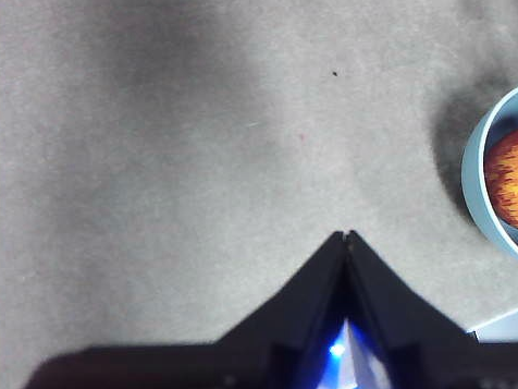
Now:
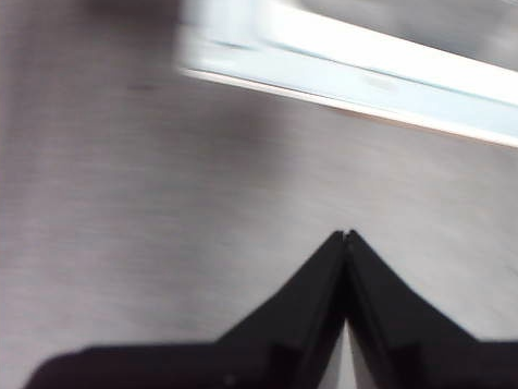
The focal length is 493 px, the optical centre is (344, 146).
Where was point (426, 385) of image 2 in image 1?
on the gripper
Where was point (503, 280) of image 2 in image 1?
[321, 83]
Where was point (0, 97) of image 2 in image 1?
out of view
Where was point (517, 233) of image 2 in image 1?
[326, 40]
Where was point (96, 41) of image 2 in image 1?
out of view
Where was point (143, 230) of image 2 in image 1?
out of view
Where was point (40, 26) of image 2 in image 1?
out of view
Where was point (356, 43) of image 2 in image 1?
out of view
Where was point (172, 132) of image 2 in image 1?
out of view
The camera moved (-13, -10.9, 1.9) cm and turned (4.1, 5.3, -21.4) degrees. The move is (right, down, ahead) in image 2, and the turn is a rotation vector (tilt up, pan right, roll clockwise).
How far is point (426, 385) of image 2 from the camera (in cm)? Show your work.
Same point in image 1: it moves with the camera, so can't triangulate
Depth: about 5.2 cm
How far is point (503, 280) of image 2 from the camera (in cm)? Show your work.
Same point in image 1: (321, 83)
Lens distortion: small
With the camera's turn undone = (321, 83) rotated by (-4.1, -5.3, 21.4) degrees = (294, 105)
Disparity in x = 294 - 503 = -209 px
Pixels from centre = 294 - 344 = -50 px
Depth = (focal length * move right - pixels from centre * move ahead) / disparity = (493 * (-13) - (-50) * 1.9) / (-209) = (-6409 - (-95)) / (-209) = -6314 / (-209) = 30.2 cm
